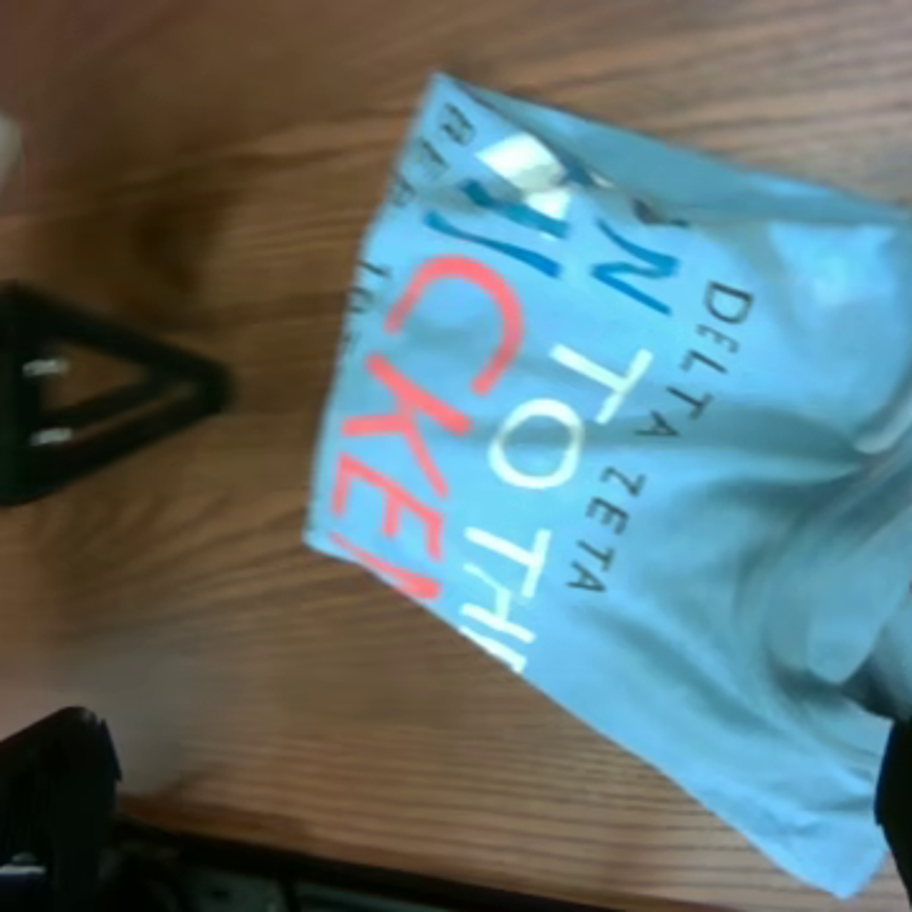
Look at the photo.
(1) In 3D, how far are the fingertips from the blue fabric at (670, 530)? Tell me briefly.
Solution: The fingertips are 20.9 cm from the blue fabric at (670, 530).
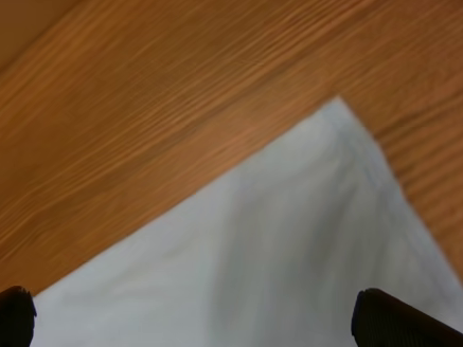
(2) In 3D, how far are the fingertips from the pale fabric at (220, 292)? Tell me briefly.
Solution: The fingertips are 19.7 cm from the pale fabric at (220, 292).
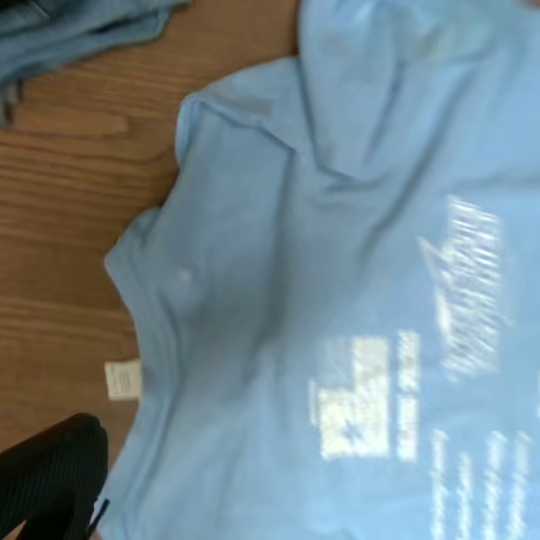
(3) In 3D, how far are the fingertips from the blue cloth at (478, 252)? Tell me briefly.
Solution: The fingertips are 25.7 cm from the blue cloth at (478, 252).
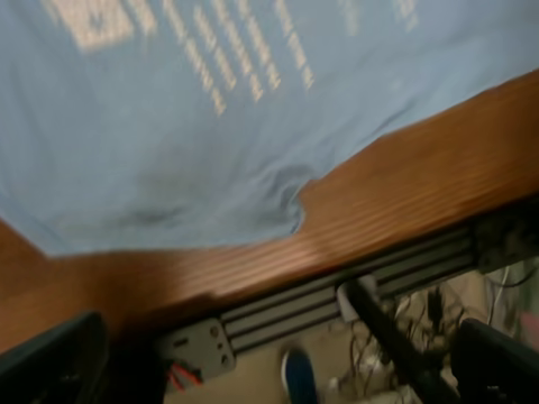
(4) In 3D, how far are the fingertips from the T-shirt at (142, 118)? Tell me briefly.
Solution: The fingertips are 29.8 cm from the T-shirt at (142, 118).
